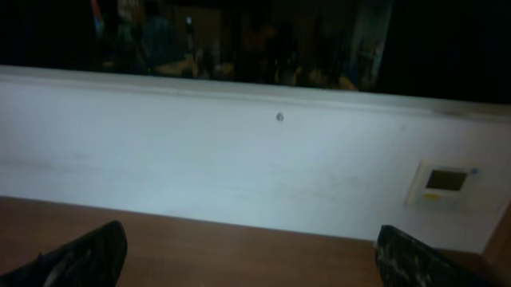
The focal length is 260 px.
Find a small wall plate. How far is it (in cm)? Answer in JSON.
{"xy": [443, 182], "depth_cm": 60.9}
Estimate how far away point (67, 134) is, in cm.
67.1
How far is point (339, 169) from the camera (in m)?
0.633
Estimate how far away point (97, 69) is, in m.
0.656
